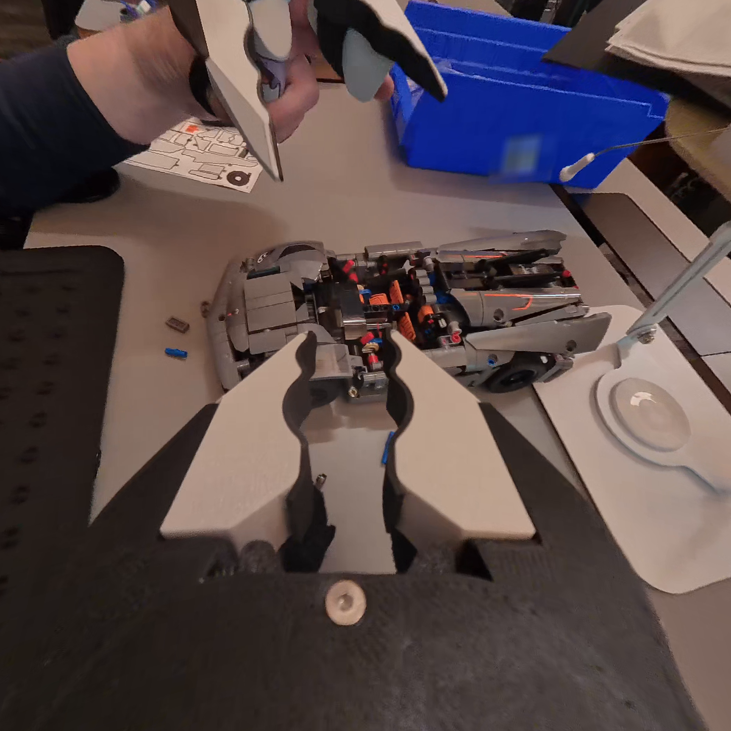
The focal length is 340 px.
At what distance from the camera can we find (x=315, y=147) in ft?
1.396

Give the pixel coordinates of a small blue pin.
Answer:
(387, 446)

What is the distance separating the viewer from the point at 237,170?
376 mm

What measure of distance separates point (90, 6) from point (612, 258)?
754mm

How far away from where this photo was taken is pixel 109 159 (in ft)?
0.943

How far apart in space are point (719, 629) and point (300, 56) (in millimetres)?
473

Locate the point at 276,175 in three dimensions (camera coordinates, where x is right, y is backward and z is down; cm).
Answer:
(-4.7, -17.6, -9.9)

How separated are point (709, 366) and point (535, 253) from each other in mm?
237

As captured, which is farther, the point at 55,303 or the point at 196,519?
the point at 55,303

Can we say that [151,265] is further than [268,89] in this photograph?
Yes

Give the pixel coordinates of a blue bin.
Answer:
(515,118)

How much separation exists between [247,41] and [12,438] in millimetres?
255

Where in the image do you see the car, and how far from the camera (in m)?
[405,312], 0.263 m

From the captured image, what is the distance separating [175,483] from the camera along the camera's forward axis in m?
0.068

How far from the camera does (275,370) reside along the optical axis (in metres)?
0.104

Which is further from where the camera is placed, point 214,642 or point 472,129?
point 472,129

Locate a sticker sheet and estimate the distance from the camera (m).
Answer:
(202, 157), 0.378 m

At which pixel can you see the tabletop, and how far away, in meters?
(339, 206), 0.376 meters

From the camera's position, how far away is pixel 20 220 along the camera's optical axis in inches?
11.72

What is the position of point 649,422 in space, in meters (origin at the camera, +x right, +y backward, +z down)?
(0.224, -0.283, 0.046)

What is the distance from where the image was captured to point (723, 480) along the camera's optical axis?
0.903 ft

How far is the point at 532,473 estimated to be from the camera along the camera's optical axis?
76mm
